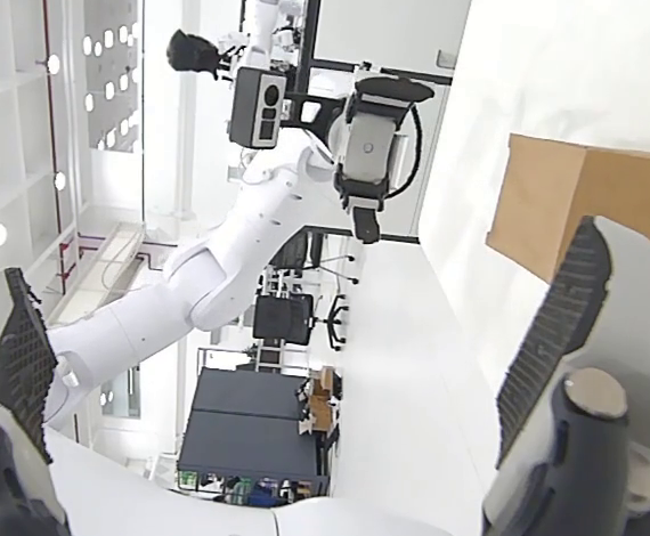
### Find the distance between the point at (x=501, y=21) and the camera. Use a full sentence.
The distance between the camera and the point at (x=501, y=21) comes out to 2.1 ft.

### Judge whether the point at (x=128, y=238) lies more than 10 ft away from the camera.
yes

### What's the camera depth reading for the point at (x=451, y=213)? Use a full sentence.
From the lens, the point at (x=451, y=213) is about 2.4 ft away.

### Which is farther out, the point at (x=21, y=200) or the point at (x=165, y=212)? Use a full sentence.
Between the point at (x=21, y=200) and the point at (x=165, y=212), the object deeper in the scene is the point at (x=165, y=212).

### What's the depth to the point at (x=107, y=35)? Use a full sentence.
The camera is separated from the point at (x=107, y=35) by 22.0 ft.

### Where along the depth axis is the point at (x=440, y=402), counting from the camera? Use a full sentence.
The depth of the point at (x=440, y=402) is 8.9 ft.

